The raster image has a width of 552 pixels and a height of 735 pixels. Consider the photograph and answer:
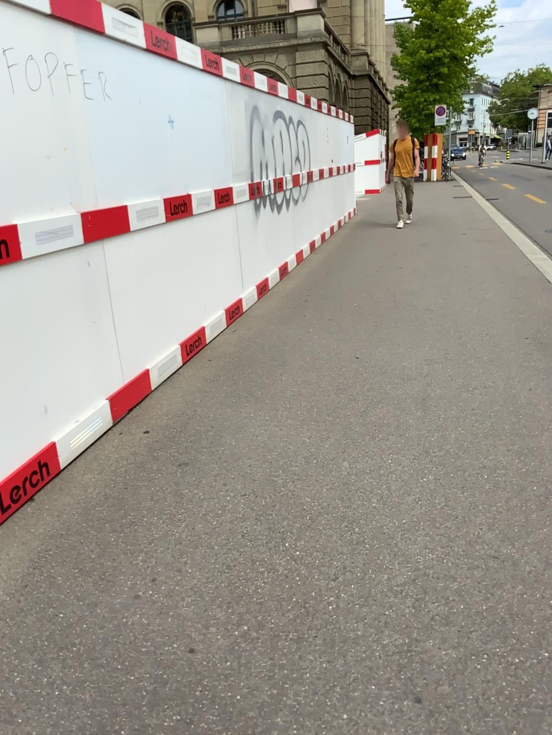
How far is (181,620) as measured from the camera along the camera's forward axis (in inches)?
74.4

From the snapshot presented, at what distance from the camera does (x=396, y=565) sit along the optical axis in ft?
6.91

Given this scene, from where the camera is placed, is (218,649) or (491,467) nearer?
(218,649)

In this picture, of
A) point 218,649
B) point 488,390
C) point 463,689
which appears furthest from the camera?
point 488,390

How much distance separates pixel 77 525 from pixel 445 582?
4.58ft

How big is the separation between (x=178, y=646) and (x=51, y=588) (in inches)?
21.3

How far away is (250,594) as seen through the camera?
1993 millimetres

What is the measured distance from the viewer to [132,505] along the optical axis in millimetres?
2525

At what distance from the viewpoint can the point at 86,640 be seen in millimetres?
1824

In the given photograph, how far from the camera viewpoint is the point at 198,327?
4.55 meters

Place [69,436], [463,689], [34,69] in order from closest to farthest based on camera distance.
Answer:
[463,689] → [34,69] → [69,436]

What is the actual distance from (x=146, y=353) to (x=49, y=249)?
111 cm

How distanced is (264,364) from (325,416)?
950mm

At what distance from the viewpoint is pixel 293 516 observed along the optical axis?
2.41 metres

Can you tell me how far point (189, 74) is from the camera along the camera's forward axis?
4305mm

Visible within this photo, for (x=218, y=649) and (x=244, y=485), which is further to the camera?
(x=244, y=485)

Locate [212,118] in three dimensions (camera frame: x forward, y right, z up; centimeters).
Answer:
(474, -50, 193)

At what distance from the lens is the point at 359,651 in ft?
5.73

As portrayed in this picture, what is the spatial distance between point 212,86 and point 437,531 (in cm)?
384

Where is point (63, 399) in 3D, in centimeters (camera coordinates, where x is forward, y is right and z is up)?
(288, -101, -16)

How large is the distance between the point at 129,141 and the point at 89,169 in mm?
523

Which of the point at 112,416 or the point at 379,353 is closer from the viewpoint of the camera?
the point at 112,416

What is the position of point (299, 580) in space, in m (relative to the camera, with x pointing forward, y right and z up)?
(2.05, 0.07, -0.72)
